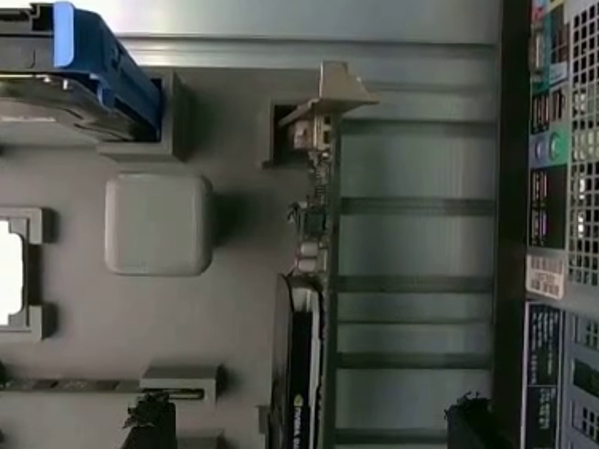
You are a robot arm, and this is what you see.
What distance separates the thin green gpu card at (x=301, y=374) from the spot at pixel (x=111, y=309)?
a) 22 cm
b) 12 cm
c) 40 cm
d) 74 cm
b
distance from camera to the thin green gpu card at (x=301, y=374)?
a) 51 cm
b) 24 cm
b
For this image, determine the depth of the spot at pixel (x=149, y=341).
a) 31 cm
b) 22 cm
a
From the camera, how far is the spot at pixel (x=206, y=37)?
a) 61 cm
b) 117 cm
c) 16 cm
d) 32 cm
d
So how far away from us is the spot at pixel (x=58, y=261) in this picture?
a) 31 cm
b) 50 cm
a
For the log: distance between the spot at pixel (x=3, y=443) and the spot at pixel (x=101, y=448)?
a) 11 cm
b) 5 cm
b
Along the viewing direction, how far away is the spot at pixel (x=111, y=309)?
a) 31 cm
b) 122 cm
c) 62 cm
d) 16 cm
a
